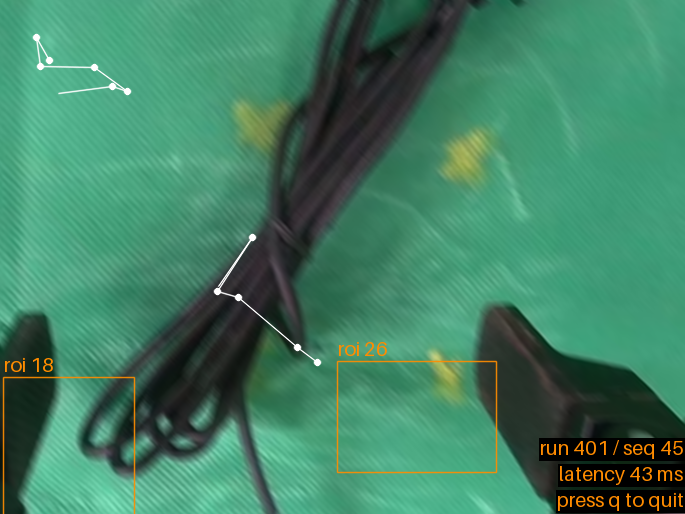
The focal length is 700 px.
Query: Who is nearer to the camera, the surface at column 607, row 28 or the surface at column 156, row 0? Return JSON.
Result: {"value": "surface at column 156, row 0"}
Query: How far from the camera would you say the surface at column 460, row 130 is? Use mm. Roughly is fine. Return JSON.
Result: {"value_mm": 194}
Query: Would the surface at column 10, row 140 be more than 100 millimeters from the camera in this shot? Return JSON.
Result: {"value": true}
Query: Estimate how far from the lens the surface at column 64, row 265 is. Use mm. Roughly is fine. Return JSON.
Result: {"value_mm": 163}
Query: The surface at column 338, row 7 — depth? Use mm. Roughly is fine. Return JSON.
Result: {"value_mm": 169}
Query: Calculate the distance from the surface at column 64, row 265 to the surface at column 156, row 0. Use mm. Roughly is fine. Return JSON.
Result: {"value_mm": 67}
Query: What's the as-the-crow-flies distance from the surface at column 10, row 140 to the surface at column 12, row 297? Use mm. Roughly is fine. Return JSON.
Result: {"value_mm": 38}
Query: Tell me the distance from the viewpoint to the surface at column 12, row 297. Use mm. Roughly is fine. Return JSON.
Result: {"value_mm": 160}
